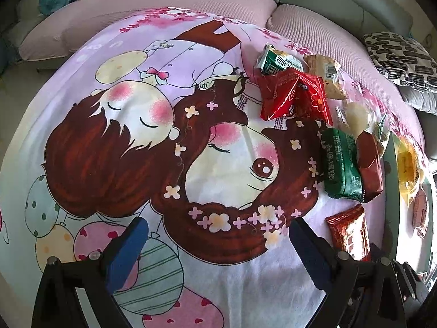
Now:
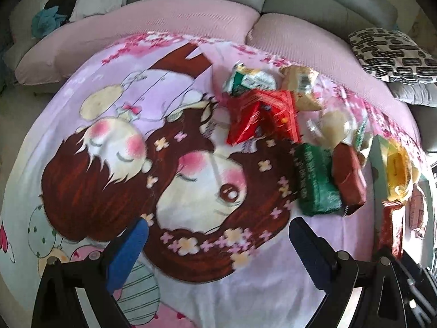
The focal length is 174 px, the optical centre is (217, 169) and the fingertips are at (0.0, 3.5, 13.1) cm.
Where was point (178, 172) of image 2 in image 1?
[210, 142]
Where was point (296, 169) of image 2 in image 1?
[324, 151]
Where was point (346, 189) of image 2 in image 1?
[368, 175]
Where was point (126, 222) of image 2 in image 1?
[146, 195]
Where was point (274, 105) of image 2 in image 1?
[310, 85]
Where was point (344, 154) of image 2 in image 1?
[368, 142]
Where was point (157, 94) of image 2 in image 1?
[186, 62]
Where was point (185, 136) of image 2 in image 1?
[217, 107]
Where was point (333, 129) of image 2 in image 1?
[356, 118]
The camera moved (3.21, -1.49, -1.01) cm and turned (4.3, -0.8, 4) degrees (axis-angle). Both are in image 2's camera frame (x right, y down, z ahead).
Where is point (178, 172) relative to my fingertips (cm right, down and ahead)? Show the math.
Match in image 1: (210, 142)
Lens distortion: small
With the camera's turn undone = (210, 142) rotated by (-4.3, 0.8, -4) degrees = (211, 156)
Parallax in x = 211 - 178 = 33 px
Pixels from centre = 211 - 217 = -6 px
Depth = (focal length · move right - pixels from centre · move ahead) / parallax = (174 · 3.21 - (-6) · (-1.01)) / 33 = (558.54 - 6.06) / 33 = 552.48 / 33 = 16.7 cm
Right of the camera = (x - centre x) · depth / focal length = (178 - 217) · 16.7 / 174 = -3.7 cm
Down from the camera = (y - centre y) · depth / focal length = (172 - 169) · 16.7 / 174 = 0.3 cm
From the fingertips = (right, down, depth) - fingertips = (-3.7, 0.3, 16.7) - (0.0, 3.5, 13.1) = (-3.7, -3.2, 3.6) cm
Between the fingers? no
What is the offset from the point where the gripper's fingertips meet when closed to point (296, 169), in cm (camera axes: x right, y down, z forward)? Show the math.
Match in image 1: (324, 151)
Lens distortion: too large to triangulate
Estimated depth ≈ 17.7 cm
Right of the camera ≈ 8.7 cm
Down from the camera ≈ -0.1 cm
From the fingertips = (right, down, depth) - fingertips = (8.7, -0.1, 17.7) - (0.0, 3.5, 13.1) = (8.7, -3.6, 4.6) cm
Between the fingers? no
